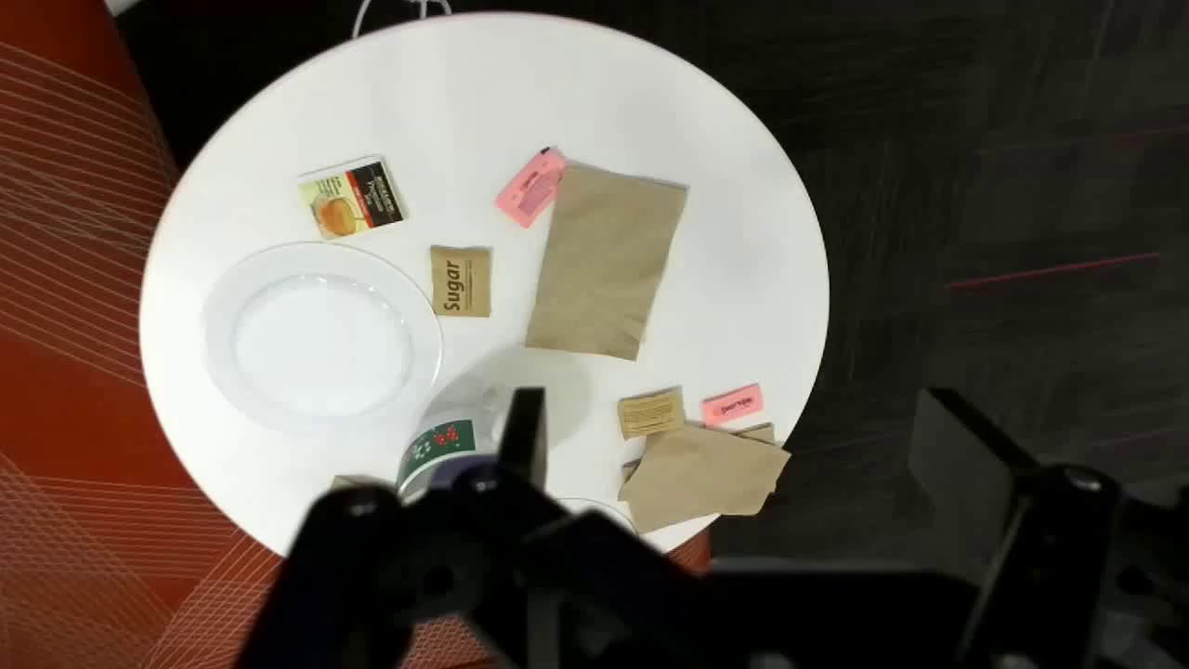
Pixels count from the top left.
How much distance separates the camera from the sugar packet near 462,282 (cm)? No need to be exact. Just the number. 56
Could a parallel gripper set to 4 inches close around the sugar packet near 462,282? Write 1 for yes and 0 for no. 1
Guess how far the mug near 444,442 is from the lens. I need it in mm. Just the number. 562
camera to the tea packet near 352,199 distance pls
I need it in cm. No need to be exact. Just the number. 51
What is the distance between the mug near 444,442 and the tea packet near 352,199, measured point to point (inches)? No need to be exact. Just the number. 8
